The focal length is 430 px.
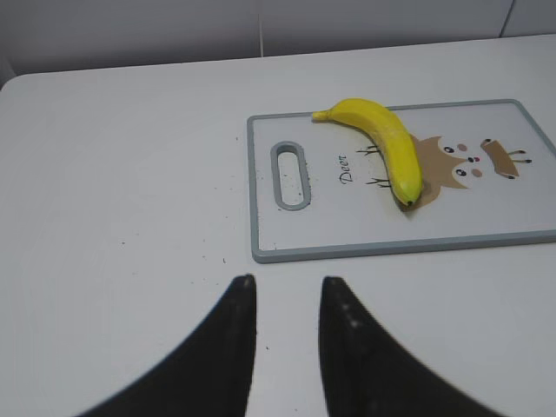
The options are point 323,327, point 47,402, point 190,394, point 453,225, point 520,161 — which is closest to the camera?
point 190,394

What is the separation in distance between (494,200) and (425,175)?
7.5 centimetres

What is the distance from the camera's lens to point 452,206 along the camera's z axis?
1.481ft

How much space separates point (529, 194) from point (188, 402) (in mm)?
487

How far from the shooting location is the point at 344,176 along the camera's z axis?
484mm

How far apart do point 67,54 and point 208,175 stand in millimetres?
368

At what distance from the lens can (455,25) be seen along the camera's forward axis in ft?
2.328

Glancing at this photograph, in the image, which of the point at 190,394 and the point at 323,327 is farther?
the point at 323,327

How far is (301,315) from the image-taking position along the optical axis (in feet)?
1.236

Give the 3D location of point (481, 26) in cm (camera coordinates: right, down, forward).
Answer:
(33.6, -27.7, 71.4)

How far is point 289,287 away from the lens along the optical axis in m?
0.396

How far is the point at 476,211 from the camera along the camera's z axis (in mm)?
447

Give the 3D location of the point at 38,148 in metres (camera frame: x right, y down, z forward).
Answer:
(-0.297, -0.055, 0.534)

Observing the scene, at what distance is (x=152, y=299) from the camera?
39.1 cm

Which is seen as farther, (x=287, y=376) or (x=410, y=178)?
(x=410, y=178)

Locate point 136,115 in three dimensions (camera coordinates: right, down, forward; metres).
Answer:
(-0.190, -0.106, 0.575)

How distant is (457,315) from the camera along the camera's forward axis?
375 millimetres

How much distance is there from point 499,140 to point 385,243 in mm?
220

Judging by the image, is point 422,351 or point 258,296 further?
point 258,296

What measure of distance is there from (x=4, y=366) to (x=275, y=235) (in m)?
0.255

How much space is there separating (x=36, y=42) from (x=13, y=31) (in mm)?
33

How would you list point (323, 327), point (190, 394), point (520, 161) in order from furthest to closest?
point (520, 161) → point (323, 327) → point (190, 394)

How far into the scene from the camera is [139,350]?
360mm
